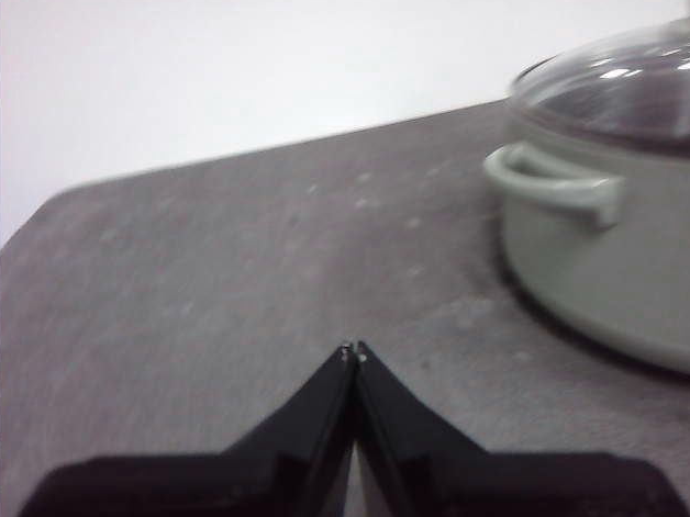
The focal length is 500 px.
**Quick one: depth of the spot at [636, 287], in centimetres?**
Around 24 centimetres.

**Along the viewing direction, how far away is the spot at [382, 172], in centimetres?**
Around 60 centimetres.

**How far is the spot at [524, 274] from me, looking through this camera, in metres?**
Around 0.32 metres.

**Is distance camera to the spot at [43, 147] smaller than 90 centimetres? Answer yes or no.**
Yes.

